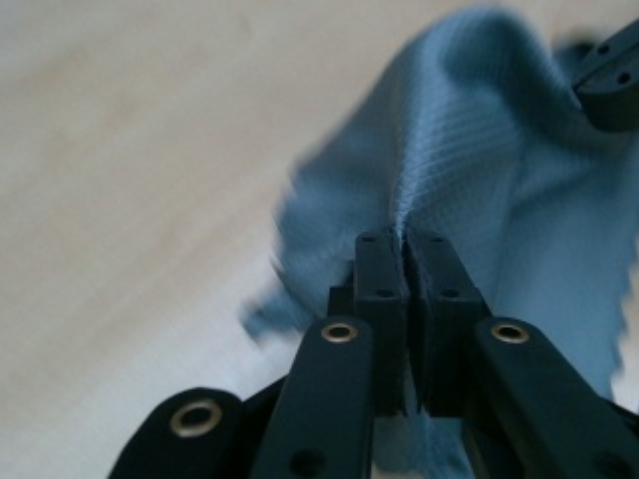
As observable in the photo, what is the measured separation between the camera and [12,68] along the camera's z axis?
26.5cm

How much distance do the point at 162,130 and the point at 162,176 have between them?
0.031 metres

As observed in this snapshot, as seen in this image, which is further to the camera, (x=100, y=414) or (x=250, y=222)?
(x=250, y=222)

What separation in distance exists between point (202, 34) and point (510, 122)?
19.9 cm

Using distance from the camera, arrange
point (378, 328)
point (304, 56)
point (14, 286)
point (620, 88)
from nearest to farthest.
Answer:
point (378, 328) → point (620, 88) → point (14, 286) → point (304, 56)

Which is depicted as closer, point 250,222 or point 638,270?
point 638,270

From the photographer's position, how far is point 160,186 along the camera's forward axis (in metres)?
0.197

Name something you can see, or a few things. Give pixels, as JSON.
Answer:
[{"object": "cloth", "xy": [492, 168]}]

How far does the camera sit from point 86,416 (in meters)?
0.145

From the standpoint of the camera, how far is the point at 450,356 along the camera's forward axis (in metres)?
0.075

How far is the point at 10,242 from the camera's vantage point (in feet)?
0.625

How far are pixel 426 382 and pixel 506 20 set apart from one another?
0.101m

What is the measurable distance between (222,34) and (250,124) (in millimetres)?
83

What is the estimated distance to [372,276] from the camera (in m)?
0.086

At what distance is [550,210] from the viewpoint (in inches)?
6.21

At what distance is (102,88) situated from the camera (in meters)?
0.243

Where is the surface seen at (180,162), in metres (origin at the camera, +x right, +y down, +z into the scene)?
(-0.063, -0.035, 0.203)

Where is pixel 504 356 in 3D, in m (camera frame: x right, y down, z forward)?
(0.028, 0.018, 0.063)
